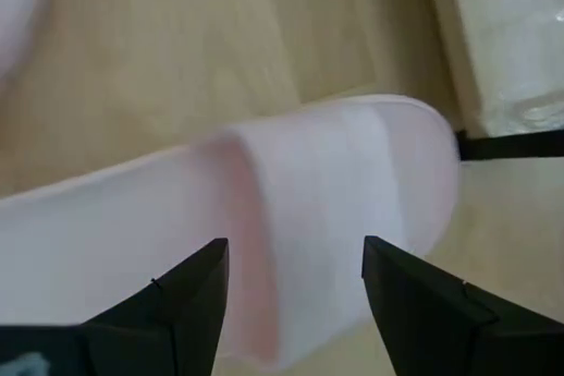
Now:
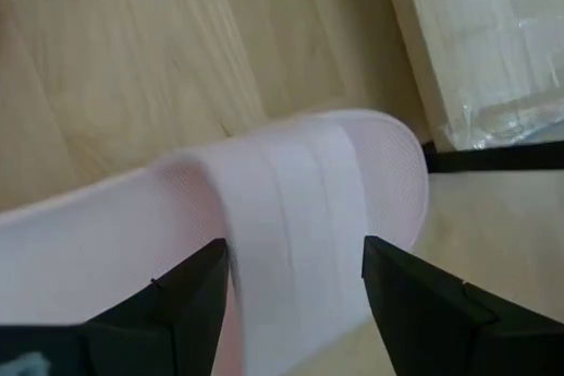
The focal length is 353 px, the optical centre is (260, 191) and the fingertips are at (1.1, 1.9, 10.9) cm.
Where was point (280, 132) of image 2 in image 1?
[317, 115]
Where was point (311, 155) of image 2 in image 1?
[347, 140]
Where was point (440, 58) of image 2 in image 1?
[478, 45]
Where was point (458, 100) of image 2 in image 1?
[495, 88]
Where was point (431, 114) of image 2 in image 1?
[466, 101]
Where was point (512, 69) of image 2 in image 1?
[550, 60]
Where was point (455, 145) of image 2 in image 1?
[489, 131]
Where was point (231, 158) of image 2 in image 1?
[271, 138]
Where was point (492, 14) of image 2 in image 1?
[531, 7]
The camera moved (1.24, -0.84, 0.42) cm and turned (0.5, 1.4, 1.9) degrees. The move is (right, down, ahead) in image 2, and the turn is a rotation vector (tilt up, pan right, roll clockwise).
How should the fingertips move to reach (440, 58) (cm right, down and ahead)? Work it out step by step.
In image 1: (478, 45)
Lens distortion: small
Without the rotation = (478, 45) rotated by (-0.5, -1.4, -1.9) degrees = (461, 44)
Parallax in x = 461 - 440 = 21 px
Pixels from centre = 461 - 260 = 201 px
Depth = (focal length * move right - pixels from centre * move ahead) / parallax = (353 * 1.24 - 201 * 0.42) / 21 = (437.72 - 84.42) / 21 = 353.3 / 21 = 16.8 cm
Right of the camera = (x - centre x) * depth / focal length = (440 - 260) * 16.8 / 353 = 8.6 cm
Down from the camera = (y - centre y) * depth / focal length = (58 - 191) * 16.8 / 353 = -6.3 cm
From the fingertips = (right, down, depth) - fingertips = (8.6, -6.3, 16.8) - (1.1, 1.9, 10.9) = (7.5, -8.2, 5.9) cm
Would closing now pinch that exact spot? no
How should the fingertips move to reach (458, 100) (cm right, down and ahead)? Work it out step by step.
In image 1: (495, 88)
Lens distortion: small
Without the rotation = (495, 88) rotated by (-0.5, -1.4, -1.9) degrees = (479, 85)
Parallax in x = 479 - 458 = 21 px
Pixels from centre = 479 - 260 = 219 px
Depth = (focal length * move right - pixels from centre * move ahead) / parallax = (353 * 1.24 - 219 * 0.42) / 21 = (437.72 - 91.98) / 21 = 345.74 / 21 = 16.5 cm
Right of the camera ≈ 9.4 cm
Down from the camera ≈ -4.3 cm
From the fingertips = (right, down, depth) - fingertips = (9.4, -4.3, 16.5) - (1.1, 1.9, 10.9) = (8.3, -6.2, 5.6) cm
Would closing now pinch that exact spot? no
